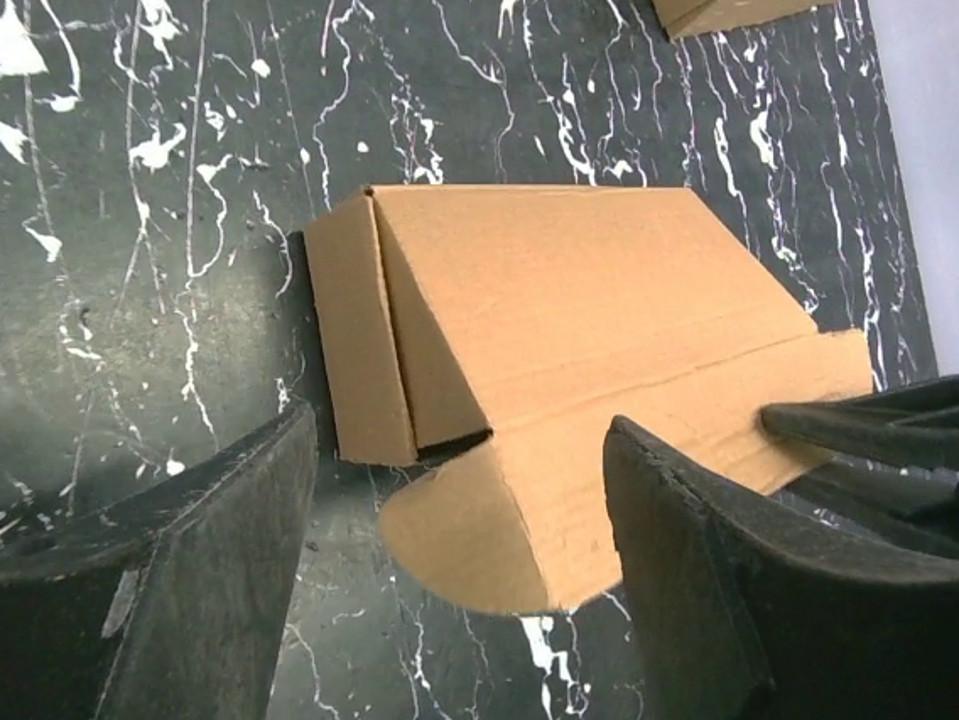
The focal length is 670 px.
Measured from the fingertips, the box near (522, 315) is seven centimetres away.
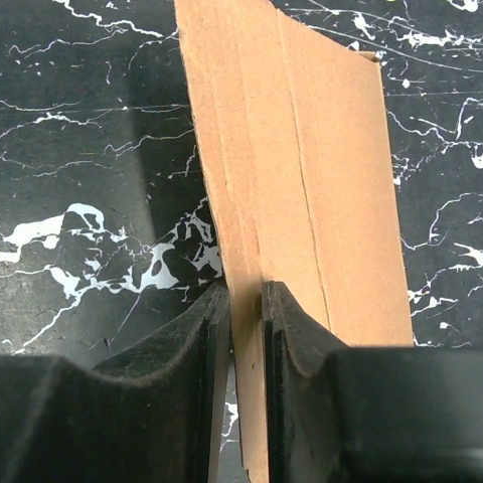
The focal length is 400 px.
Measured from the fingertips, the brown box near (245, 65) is nine centimetres away.
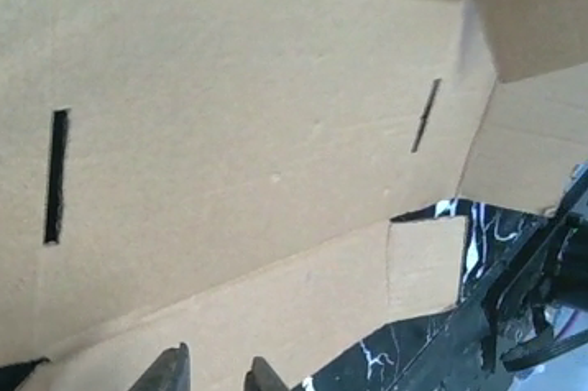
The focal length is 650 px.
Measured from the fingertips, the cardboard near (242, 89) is eight centimetres away.
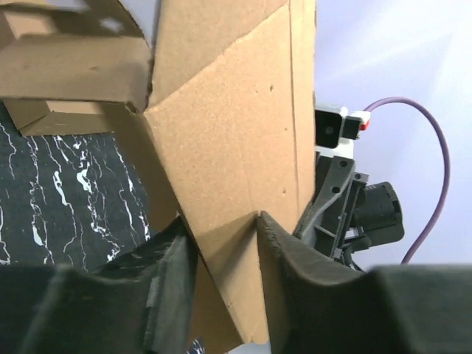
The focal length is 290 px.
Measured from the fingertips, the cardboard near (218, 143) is five centimetres away.
